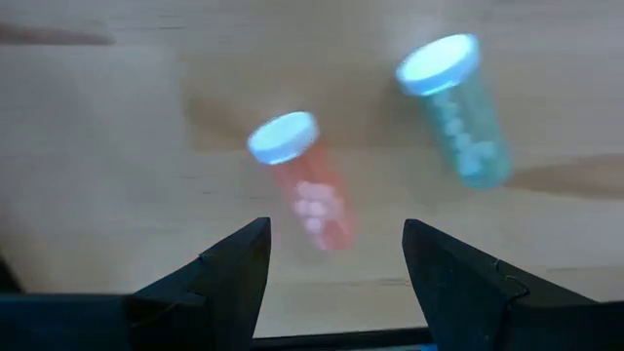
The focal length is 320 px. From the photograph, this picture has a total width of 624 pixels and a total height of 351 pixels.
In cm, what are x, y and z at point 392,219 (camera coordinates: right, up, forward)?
(4.4, -2.3, 17.6)

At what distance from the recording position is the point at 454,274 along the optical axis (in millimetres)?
75

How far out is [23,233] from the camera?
0.543 feet

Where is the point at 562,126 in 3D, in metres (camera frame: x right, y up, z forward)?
(0.121, 0.025, 0.152)

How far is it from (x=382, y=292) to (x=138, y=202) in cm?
15.5

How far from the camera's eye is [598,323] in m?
0.04

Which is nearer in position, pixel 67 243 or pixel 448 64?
pixel 448 64

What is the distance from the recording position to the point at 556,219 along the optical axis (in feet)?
0.60

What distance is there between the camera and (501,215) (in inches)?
7.06

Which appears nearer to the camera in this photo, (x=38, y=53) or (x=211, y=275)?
(x=211, y=275)

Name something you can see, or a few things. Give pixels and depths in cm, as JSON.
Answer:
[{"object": "red-orange bottle", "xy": [304, 190], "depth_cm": 16.1}, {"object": "green bottle", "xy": [459, 111], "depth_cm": 14.0}]

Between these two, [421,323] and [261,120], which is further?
[421,323]

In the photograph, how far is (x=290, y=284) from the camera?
0.20 metres

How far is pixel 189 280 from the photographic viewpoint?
0.06 metres

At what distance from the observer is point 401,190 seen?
6.52 inches

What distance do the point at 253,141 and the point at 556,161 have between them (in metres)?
0.15

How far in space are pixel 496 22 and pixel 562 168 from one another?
9.0cm

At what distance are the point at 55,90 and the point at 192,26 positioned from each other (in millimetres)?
65
